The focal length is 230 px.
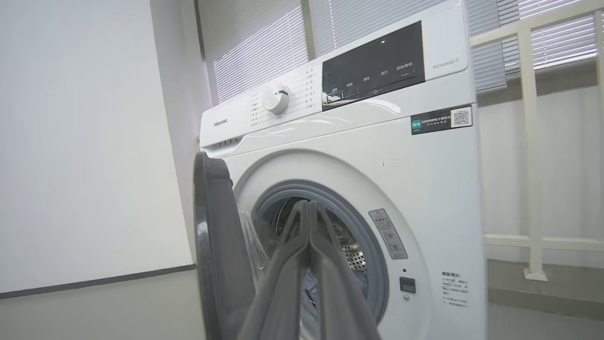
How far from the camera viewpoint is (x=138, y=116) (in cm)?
124.4

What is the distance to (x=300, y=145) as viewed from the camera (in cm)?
35.1

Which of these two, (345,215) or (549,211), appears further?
(549,211)

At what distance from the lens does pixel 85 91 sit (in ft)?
3.872

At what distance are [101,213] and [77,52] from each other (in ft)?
2.873

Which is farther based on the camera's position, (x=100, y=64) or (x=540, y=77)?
(x=100, y=64)

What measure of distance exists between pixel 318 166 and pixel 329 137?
2.03 inches

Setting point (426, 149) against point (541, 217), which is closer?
point (426, 149)

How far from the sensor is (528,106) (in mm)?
693

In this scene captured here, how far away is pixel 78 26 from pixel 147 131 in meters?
0.656

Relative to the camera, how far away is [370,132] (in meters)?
0.293

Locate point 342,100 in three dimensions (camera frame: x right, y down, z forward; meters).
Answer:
(0.056, -0.096, 0.311)

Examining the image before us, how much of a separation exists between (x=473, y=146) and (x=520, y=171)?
0.831 m

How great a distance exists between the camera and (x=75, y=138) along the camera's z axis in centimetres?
118.5

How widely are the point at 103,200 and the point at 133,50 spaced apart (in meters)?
0.839

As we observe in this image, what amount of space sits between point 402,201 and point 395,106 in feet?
0.392

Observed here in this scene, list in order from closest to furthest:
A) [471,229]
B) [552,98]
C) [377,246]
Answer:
[471,229] → [377,246] → [552,98]

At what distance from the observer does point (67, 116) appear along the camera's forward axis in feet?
3.847

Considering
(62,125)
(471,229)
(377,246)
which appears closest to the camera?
(471,229)

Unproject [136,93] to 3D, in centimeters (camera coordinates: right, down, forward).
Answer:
(-90.0, -43.0, 123.3)

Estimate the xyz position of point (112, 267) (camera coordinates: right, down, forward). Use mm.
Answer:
(-1076, 545, 1276)

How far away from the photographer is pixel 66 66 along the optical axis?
114.9 centimetres

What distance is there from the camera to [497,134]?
0.825m
